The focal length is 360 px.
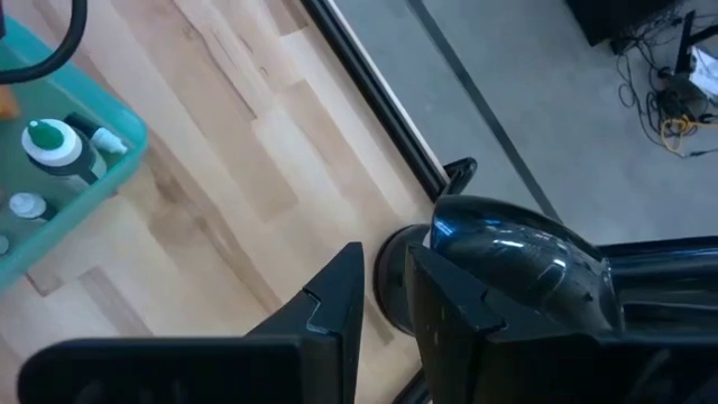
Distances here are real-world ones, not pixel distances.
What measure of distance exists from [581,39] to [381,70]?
1.48 metres

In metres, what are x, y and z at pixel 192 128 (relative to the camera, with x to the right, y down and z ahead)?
(-0.161, -0.070, 0.354)

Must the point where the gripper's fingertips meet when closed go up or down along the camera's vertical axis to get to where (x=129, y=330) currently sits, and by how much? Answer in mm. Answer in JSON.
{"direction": "down", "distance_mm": 90}

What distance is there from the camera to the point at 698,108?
2481 millimetres

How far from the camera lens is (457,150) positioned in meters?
1.61

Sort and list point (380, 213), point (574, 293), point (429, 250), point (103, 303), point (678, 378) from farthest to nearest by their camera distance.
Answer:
point (380, 213)
point (103, 303)
point (574, 293)
point (429, 250)
point (678, 378)

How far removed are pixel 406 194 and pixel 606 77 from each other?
7.924 ft

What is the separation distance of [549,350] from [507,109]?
1.97 metres

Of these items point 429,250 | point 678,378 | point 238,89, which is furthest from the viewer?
point 238,89

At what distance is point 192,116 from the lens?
0.36m

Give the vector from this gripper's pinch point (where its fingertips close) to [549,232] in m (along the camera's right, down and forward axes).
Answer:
(0.084, -0.003, 0.070)

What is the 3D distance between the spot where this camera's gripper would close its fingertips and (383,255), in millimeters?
297

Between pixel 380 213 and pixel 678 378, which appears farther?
pixel 380 213

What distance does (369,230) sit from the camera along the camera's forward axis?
41.2cm

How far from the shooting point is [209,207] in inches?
13.65

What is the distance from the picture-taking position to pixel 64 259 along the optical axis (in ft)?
0.96

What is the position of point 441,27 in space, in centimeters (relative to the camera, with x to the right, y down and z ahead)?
(39.6, -82.1, 172.7)

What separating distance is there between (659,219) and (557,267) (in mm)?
2631

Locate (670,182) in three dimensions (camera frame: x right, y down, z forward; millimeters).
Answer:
(1977, -115, 2287)

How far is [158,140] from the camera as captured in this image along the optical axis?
339 millimetres

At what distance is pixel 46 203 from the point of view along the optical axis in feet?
0.91

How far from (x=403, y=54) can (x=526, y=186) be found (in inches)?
33.84

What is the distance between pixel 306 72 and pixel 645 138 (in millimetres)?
2635

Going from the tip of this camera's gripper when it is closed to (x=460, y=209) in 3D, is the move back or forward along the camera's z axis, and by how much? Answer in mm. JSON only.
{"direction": "forward", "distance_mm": 85}

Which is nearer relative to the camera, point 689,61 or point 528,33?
point 528,33

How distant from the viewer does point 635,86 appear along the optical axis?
231.9cm
